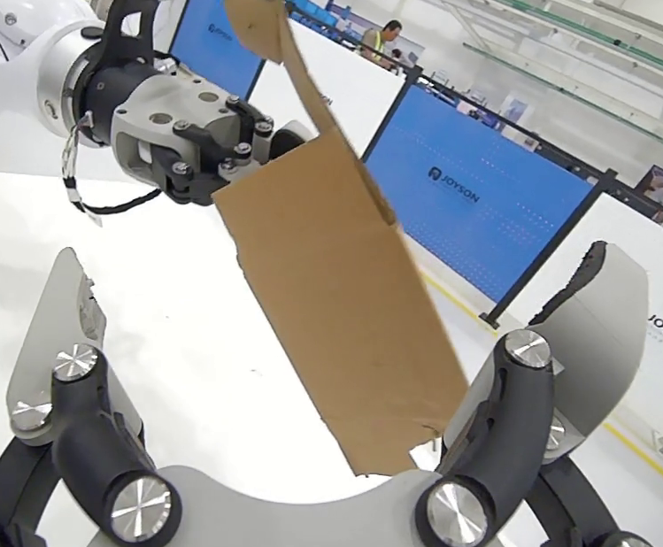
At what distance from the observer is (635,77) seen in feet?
15.215

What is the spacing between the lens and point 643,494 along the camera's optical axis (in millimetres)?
1955

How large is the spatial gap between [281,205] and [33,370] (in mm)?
102

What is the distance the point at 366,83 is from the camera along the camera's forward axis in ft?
9.393

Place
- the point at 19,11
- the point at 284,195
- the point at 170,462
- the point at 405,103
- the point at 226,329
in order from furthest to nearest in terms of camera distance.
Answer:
the point at 405,103, the point at 226,329, the point at 170,462, the point at 19,11, the point at 284,195

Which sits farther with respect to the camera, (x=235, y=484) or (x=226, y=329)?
(x=226, y=329)

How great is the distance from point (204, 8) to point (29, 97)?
3.887 m

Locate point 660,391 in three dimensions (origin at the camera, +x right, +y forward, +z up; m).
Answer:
(1.717, 2.313, -0.634)

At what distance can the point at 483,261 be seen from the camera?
271.5 centimetres

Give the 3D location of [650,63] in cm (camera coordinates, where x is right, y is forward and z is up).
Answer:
(347.1, 441.7, 225.9)

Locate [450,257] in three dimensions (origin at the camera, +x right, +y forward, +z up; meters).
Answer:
(0.731, 2.806, 0.085)

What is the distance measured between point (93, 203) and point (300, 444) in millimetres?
408

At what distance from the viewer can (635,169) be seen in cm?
482.3

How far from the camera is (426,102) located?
8.896 feet

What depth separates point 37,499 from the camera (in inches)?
3.22

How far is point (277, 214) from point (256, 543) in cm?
12.6

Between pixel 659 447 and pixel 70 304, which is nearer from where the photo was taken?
pixel 70 304

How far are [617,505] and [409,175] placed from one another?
199.9cm

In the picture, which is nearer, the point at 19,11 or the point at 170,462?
the point at 19,11

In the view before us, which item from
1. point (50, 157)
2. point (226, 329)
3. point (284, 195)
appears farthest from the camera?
point (50, 157)

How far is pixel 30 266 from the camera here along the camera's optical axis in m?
0.426

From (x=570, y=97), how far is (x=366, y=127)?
11.336 ft

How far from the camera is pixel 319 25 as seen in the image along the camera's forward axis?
3081mm
